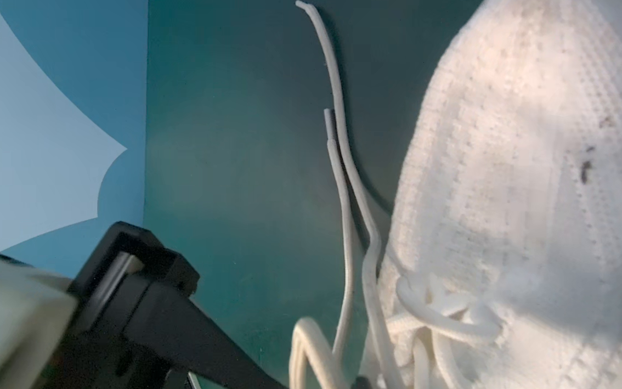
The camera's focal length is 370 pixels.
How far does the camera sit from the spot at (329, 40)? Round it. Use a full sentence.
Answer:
From the lens, the spot at (329, 40) is about 21 centimetres away.
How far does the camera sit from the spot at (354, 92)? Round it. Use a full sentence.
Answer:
From the lens, the spot at (354, 92) is about 20 centimetres away.
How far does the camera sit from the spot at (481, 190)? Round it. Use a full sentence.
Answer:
From the lens, the spot at (481, 190) is about 11 centimetres away.
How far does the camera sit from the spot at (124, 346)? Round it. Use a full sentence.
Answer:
From the lens, the spot at (124, 346) is about 12 centimetres away.
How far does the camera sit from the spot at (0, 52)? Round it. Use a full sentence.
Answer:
From the lens, the spot at (0, 52) is about 51 centimetres away.
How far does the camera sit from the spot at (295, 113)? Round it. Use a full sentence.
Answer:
From the lens, the spot at (295, 113) is about 24 centimetres away.
